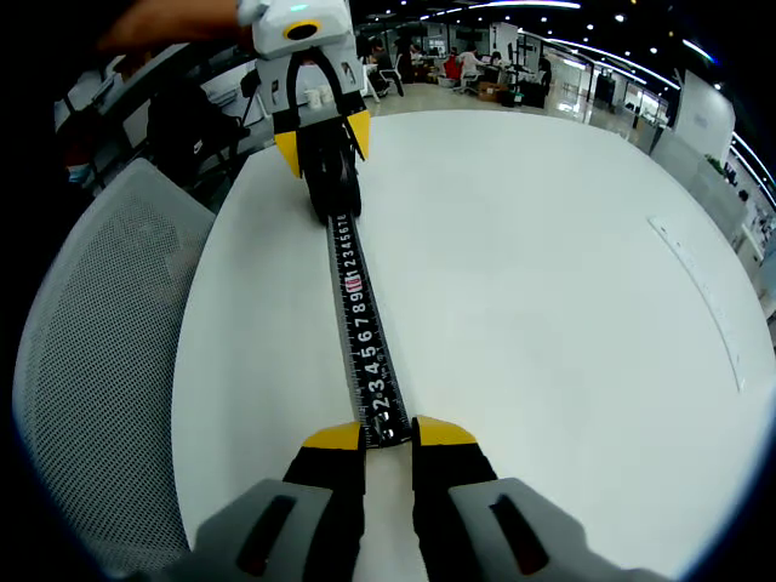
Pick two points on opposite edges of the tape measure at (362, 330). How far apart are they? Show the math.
True span ~ 2.6 cm
Edge pixels: (340, 337), (381, 326)
Apparent span = sqrt((381 - 340)**2 + (337 - 326)**2) = 42 px
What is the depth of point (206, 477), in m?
0.108
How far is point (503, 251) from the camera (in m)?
0.194
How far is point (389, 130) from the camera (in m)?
0.382
